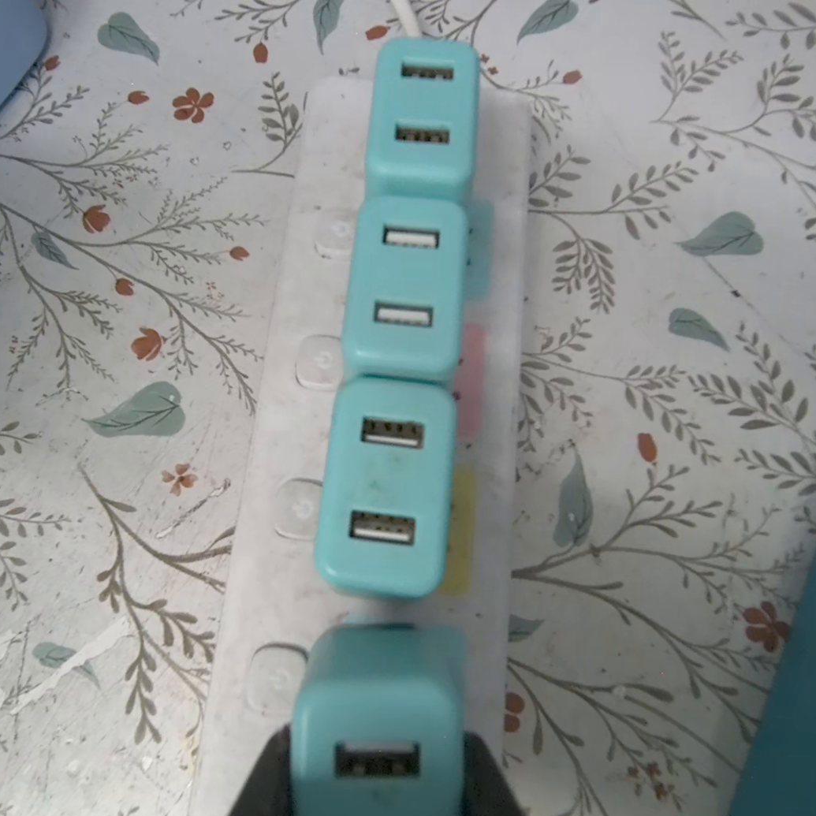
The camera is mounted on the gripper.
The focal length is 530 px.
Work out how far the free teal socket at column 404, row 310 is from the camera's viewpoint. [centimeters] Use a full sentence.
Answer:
The estimated depth of the free teal socket at column 404, row 310 from the camera is 11.5 centimeters.
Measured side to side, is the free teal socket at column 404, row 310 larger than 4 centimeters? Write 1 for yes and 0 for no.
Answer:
0
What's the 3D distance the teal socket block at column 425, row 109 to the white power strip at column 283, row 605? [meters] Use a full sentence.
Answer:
The distance of the teal socket block at column 425, row 109 from the white power strip at column 283, row 605 is about 0.121 meters.
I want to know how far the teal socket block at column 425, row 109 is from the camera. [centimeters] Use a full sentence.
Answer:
The teal socket block at column 425, row 109 sits 12.4 centimeters from the camera.
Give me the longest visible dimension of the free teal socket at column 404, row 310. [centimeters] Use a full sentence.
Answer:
End to end, the free teal socket at column 404, row 310 spans about 4.0 centimeters.
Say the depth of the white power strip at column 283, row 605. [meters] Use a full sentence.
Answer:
The white power strip at column 283, row 605 lies at roughly 0.143 meters from the camera.
